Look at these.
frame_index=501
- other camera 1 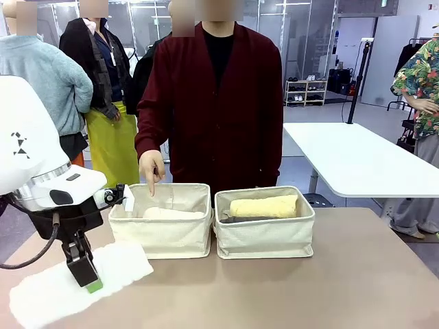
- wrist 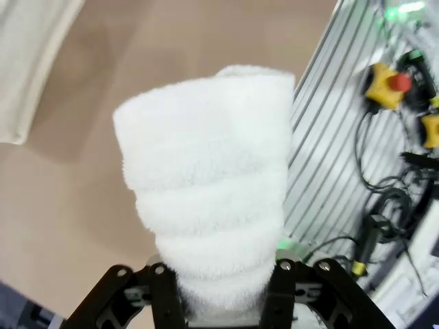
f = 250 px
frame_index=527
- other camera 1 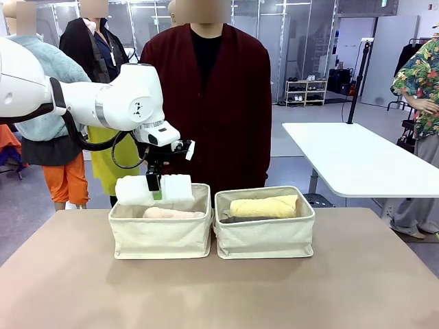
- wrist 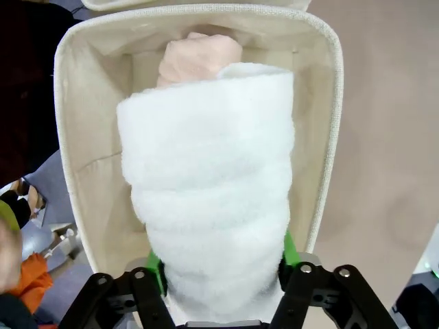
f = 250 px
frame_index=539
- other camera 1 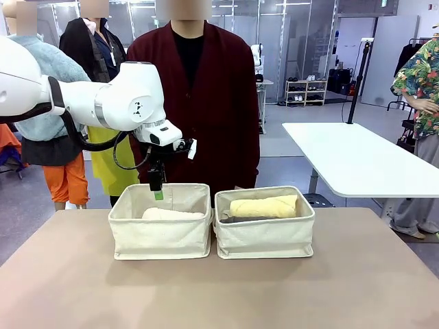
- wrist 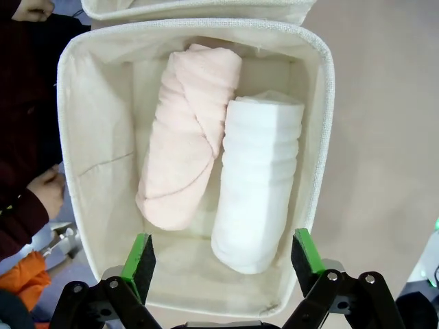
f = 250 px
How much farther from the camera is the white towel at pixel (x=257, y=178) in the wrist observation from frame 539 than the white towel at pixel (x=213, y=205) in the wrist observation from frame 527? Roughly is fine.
6 inches

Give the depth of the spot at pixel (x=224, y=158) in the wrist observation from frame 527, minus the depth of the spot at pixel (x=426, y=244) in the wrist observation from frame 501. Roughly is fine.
-18 inches

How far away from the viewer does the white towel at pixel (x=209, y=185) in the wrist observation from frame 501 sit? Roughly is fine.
roughly 3 inches

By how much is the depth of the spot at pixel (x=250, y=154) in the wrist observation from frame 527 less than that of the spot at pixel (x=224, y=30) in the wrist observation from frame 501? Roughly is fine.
8 inches

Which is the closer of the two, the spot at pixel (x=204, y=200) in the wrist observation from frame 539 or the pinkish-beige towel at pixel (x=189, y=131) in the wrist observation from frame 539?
the pinkish-beige towel at pixel (x=189, y=131) in the wrist observation from frame 539

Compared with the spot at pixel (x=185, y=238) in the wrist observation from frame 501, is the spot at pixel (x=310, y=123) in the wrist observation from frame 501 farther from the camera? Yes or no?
yes

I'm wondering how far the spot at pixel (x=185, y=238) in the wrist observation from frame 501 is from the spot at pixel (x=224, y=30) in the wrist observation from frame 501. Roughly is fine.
roughly 11 inches

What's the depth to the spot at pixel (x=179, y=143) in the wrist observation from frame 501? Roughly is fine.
roughly 3 inches

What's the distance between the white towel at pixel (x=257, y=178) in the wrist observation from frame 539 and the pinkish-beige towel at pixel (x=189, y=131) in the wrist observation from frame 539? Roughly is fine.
roughly 3 inches

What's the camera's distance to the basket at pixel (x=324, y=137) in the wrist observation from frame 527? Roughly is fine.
roughly 7 inches

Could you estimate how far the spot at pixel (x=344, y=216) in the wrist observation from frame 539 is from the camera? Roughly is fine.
roughly 13 inches

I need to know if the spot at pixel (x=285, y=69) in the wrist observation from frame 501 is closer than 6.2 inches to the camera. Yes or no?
no

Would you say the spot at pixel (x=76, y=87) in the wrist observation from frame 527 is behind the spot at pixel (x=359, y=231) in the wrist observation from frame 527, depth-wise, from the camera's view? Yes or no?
no

